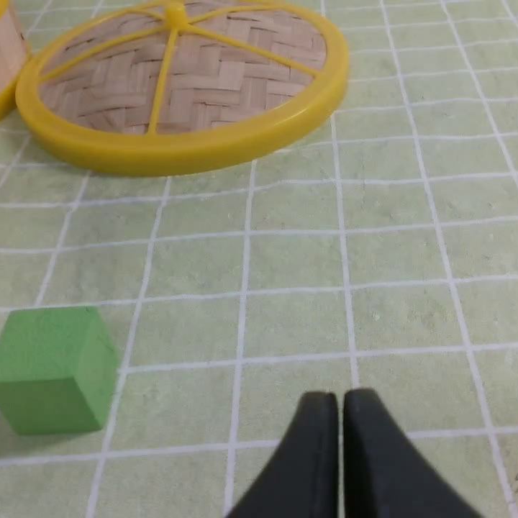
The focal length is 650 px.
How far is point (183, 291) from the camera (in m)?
0.308
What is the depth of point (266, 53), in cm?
42.4
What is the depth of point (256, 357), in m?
0.275
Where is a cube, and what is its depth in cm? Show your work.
Position in the image: (52, 367)
Edges: (47, 309), (53, 433)
Apparent size = sqrt((53 - 47)^2 + (433 - 309)^2) = 124 px
Actual size ≈ 4.8 cm
Depth = focal length * actual size / apparent size = 650 * 4.8 / 124 = 25.2 cm
